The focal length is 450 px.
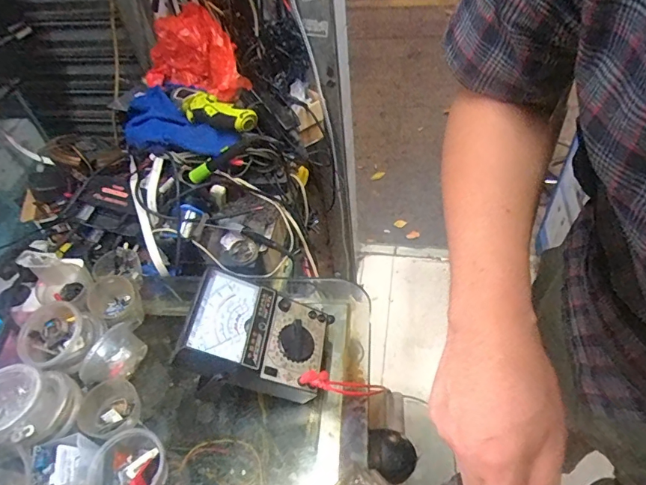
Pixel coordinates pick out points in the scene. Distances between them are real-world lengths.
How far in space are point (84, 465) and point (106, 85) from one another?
43.57 inches

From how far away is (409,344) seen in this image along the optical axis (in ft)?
4.985

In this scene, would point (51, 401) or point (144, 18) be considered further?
point (144, 18)

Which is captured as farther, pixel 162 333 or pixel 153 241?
pixel 153 241

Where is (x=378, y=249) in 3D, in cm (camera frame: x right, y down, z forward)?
(23.7, 3.2, 189.9)

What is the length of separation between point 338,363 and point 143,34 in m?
0.978

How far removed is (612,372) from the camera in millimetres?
477

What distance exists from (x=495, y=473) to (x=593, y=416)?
0.315 metres

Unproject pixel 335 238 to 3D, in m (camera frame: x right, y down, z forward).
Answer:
(0.043, -0.015, 1.508)

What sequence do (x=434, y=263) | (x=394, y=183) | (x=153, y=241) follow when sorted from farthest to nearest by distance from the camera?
1. (x=394, y=183)
2. (x=434, y=263)
3. (x=153, y=241)

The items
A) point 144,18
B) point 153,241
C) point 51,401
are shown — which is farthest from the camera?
point 144,18

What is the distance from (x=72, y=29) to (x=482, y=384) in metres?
1.309

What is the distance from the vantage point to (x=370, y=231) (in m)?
2.115

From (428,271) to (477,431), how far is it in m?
1.491

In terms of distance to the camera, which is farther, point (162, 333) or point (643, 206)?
point (162, 333)

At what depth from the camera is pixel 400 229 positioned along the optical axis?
2165 mm

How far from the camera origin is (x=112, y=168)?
83.3cm

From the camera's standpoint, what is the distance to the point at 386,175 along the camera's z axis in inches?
100.03

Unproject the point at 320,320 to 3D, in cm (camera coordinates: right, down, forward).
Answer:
(-0.4, 10.0, 57.6)

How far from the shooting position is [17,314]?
0.648 metres

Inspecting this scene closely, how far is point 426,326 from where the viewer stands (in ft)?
5.158

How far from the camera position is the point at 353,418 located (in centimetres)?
53.3

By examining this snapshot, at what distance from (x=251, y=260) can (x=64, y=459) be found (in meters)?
0.381
